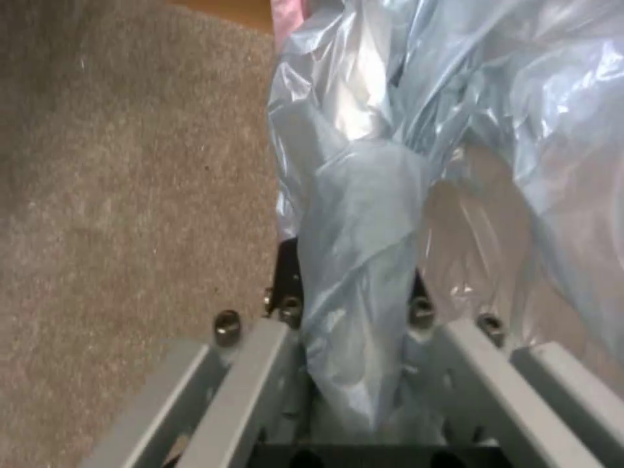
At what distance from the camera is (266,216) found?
39.1cm

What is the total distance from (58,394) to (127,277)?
0.102 m

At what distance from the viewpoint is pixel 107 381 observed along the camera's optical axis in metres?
0.320

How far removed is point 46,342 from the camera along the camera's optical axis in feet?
1.048

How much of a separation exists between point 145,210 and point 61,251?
0.090 meters

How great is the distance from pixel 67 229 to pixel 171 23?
0.792ft

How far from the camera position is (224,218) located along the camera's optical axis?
382 millimetres

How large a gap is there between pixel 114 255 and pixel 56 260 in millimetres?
58

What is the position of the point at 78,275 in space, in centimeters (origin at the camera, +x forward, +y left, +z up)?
(34.0, 25.1, -3.3)

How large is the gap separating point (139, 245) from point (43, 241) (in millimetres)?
98

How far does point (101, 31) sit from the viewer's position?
0.408 metres

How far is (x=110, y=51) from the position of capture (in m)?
0.405

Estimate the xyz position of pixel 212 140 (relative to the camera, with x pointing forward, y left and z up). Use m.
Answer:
(0.405, 0.127, 0.090)

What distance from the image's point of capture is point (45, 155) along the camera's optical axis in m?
0.363

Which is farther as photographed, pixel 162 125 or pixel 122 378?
pixel 162 125

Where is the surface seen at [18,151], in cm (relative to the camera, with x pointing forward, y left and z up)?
(35.9, 33.5, 7.2)

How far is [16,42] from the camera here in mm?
383

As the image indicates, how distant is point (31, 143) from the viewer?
36.3cm
